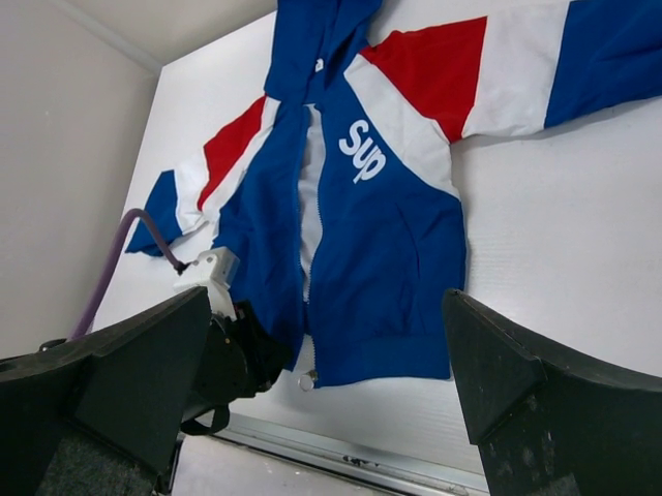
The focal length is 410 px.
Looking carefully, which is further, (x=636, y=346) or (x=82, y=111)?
(x=82, y=111)

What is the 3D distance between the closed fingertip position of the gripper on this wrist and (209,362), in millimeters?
190

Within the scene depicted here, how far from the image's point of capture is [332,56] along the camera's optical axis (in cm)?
57.9

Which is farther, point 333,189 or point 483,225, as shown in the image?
point 333,189

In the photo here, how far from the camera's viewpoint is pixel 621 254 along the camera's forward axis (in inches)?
13.62

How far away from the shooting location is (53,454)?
2.73 inches

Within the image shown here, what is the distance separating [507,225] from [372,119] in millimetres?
218

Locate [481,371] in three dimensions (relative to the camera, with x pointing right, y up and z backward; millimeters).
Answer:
(38, -34, -108)

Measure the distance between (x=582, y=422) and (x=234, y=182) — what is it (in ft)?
2.000

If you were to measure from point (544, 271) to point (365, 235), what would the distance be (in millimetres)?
190

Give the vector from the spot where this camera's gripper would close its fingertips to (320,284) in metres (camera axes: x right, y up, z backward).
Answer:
(-0.018, -0.028, -0.338)

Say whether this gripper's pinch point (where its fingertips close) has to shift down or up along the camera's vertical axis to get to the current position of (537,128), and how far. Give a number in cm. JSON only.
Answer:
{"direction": "up", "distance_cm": 13.5}

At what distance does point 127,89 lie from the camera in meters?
0.935

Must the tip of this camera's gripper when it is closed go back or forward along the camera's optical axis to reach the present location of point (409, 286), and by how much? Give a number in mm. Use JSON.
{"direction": "forward", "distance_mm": 281}

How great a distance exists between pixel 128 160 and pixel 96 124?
9.7cm

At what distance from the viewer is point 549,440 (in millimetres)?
73

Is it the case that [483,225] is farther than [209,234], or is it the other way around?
[209,234]

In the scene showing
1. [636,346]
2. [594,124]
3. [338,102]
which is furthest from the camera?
[338,102]

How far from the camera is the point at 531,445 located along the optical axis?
3.14 inches

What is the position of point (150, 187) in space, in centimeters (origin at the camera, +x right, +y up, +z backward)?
(-38.7, 11.7, -82.4)

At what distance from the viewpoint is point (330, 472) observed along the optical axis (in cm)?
44.1

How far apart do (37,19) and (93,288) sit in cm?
54.6

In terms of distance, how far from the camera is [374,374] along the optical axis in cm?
43.6

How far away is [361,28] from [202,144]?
1.201ft

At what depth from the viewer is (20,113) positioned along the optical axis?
760mm

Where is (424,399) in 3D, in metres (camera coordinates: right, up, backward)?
(0.085, -0.155, -0.406)

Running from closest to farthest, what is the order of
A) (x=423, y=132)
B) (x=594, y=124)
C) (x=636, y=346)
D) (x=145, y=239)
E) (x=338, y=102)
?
1. (x=636, y=346)
2. (x=594, y=124)
3. (x=423, y=132)
4. (x=338, y=102)
5. (x=145, y=239)
